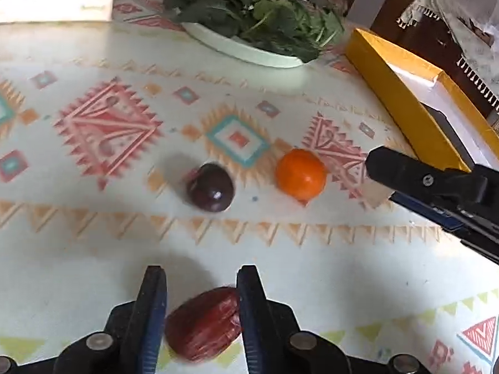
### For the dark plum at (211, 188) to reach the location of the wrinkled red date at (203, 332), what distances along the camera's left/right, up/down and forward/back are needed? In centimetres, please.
0.4 cm left / 5.9 cm down / 5.0 cm back.

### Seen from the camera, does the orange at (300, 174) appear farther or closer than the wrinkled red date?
Farther.

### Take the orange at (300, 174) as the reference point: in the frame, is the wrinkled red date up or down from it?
Down.

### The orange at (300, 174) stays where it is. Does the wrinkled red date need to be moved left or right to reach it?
Right.

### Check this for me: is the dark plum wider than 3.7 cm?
No.

